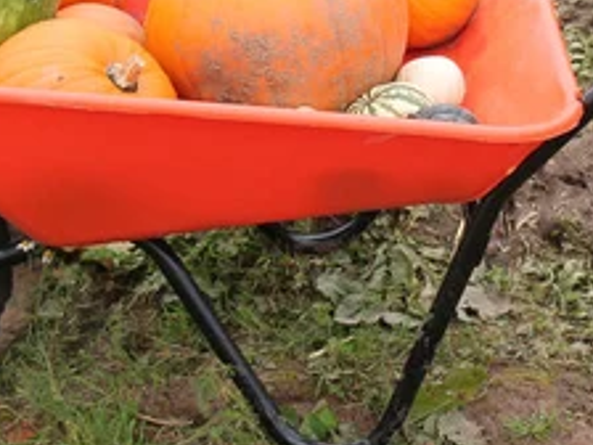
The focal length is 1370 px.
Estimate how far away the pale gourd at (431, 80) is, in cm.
250.4
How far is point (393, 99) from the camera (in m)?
2.379
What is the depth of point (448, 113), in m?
2.305
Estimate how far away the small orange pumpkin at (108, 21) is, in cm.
248.4
